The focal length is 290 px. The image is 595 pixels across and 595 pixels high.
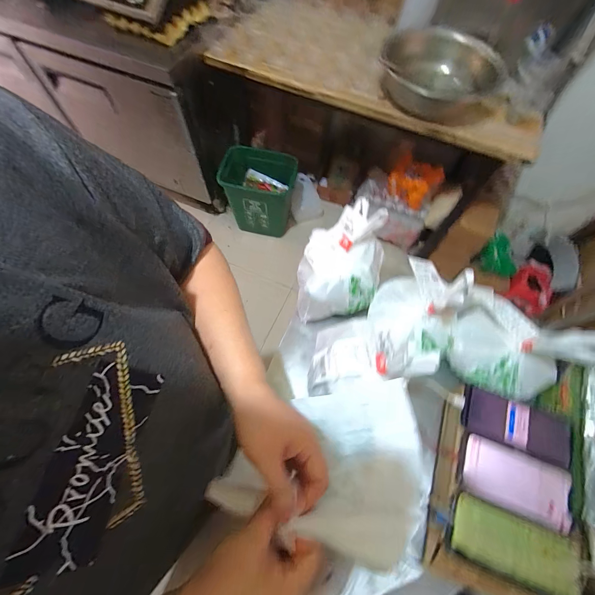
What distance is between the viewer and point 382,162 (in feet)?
4.840

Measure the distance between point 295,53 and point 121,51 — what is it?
0.602 meters

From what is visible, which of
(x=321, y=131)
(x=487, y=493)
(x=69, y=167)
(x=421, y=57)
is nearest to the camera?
(x=69, y=167)

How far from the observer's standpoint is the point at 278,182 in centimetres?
147.9

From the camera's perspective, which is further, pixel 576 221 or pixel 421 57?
pixel 576 221

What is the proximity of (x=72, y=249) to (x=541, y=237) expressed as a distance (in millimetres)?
1682

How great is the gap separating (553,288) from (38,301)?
5.727ft

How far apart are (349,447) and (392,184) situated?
1.272m

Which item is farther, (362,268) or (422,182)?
(422,182)

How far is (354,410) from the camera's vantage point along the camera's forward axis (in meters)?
0.410

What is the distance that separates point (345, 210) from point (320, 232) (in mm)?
62

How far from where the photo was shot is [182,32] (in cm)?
100.7

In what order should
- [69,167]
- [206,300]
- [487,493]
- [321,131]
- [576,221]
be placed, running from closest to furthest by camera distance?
[69,167], [206,300], [487,493], [576,221], [321,131]

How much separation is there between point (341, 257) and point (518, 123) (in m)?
0.817

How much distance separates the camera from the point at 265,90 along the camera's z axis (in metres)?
1.470

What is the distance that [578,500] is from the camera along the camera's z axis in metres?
0.422

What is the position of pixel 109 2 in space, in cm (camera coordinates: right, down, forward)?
(-56.9, -89.0, 88.3)

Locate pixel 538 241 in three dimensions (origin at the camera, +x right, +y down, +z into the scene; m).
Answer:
(1.091, -0.255, 1.321)

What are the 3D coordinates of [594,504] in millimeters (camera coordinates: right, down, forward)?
(437, 304, 430)

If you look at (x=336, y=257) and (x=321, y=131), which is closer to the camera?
(x=336, y=257)

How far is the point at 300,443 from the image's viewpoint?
0.898ft

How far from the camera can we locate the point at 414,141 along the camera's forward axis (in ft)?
4.120

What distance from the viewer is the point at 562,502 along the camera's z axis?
0.405 meters
